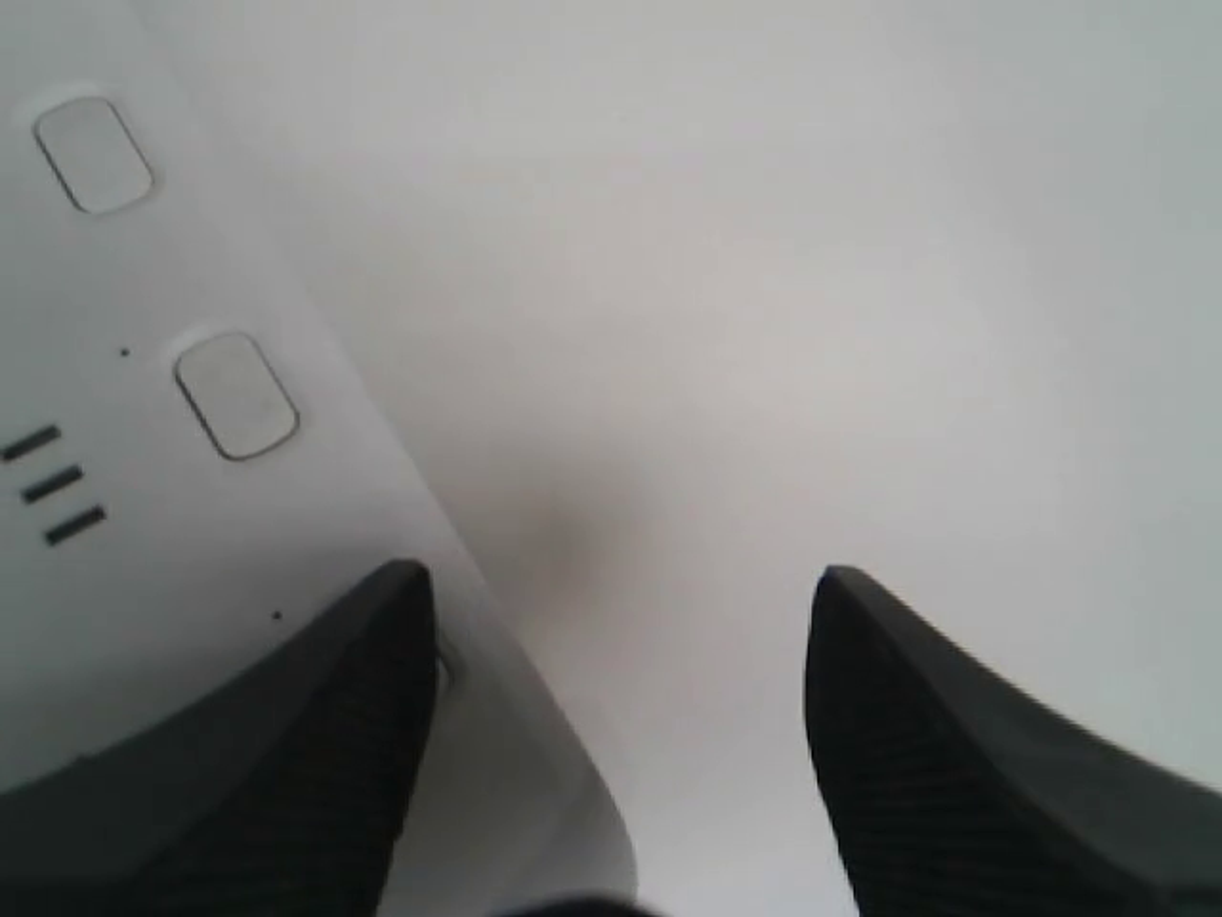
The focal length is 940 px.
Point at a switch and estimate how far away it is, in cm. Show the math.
Location: (239, 396)
Opposite edges: (204, 342), (268, 449)
Size in the image = √((268 - 204)² + (449 - 342)²) = 125 px
Physical size ≈ 1.6 cm
Distance from the camera = focal length · physical size / size in the image = 940 · 1.6 / 125 = 12.0 cm
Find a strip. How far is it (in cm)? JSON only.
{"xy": [174, 575], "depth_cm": 11.7}
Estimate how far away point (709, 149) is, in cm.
18.0
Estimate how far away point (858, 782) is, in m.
0.10
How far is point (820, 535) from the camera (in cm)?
16.7
